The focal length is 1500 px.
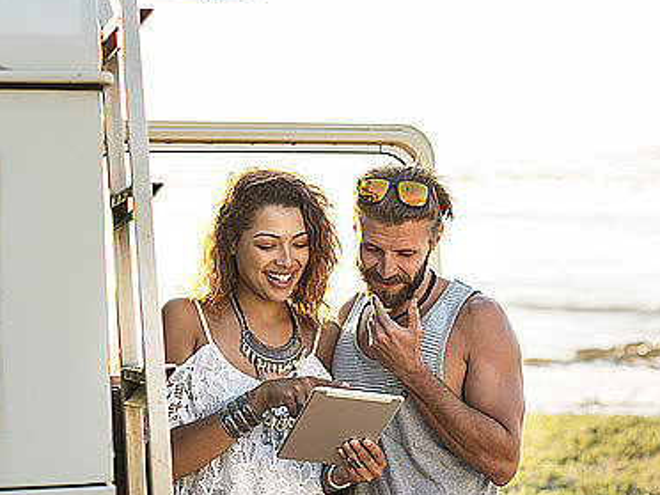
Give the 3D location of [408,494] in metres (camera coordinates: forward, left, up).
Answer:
(3.60, -0.19, -0.59)

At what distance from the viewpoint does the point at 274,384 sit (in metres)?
3.25

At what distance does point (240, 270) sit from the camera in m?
3.56

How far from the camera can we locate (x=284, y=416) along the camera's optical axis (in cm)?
349

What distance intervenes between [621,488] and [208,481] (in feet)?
35.1

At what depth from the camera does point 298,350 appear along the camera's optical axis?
358 cm

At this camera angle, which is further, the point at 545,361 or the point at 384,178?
the point at 545,361

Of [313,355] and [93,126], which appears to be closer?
[93,126]

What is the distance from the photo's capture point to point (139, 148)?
2706 millimetres

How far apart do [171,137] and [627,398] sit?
15.0 metres

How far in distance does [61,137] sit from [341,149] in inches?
57.7

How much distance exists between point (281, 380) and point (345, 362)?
433 mm

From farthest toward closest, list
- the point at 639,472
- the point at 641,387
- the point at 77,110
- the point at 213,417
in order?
the point at 641,387 → the point at 639,472 → the point at 213,417 → the point at 77,110

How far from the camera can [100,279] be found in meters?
2.63

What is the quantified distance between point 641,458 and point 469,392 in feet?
38.0

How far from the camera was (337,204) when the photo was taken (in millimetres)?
3685

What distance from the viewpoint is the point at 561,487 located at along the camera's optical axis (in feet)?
44.8

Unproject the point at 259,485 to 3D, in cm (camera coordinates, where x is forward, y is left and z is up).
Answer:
(344, 16, -54)

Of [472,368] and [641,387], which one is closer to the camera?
[472,368]

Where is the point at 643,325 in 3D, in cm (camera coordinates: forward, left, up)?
(2115, -443, -110)

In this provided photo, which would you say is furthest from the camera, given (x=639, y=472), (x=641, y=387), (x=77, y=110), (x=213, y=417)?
(x=641, y=387)

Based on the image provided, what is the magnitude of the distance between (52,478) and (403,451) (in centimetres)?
124

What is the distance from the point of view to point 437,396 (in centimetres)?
345
